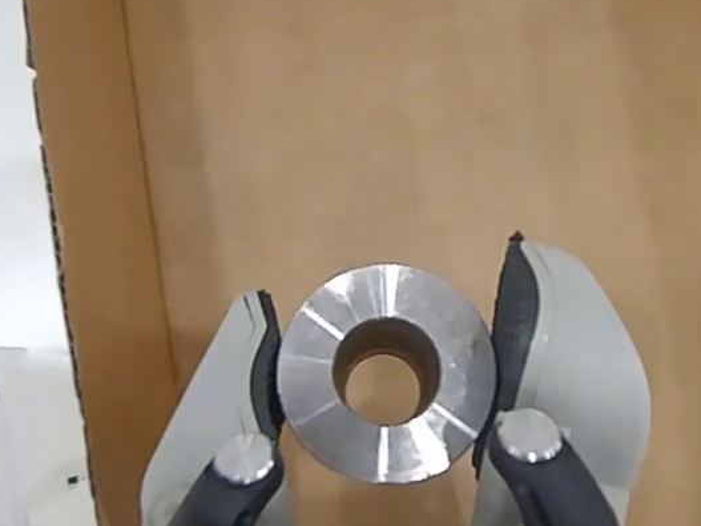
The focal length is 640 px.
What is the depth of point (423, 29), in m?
0.202
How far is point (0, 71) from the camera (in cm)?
19.6
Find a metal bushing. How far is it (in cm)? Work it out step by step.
Position in the image: (386, 308)
Edge pixels: (386, 264), (386, 484)
Apparent size = 484 - 264 = 220 px
Actual size: about 3.8 cm
Depth = focal length * actual size / apparent size = 640 * 3.8 / 220 = 11.1 cm
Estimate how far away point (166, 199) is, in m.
0.195
